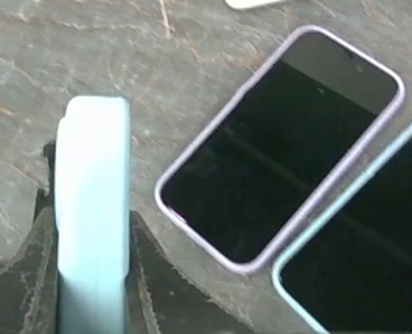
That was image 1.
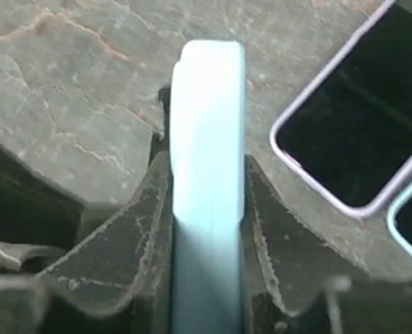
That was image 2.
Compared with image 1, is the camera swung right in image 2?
No
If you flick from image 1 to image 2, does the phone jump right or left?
Right
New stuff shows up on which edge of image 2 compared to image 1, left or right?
Left
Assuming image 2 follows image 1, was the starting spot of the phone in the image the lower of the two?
Yes
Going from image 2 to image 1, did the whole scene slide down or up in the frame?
Down
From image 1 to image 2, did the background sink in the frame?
No
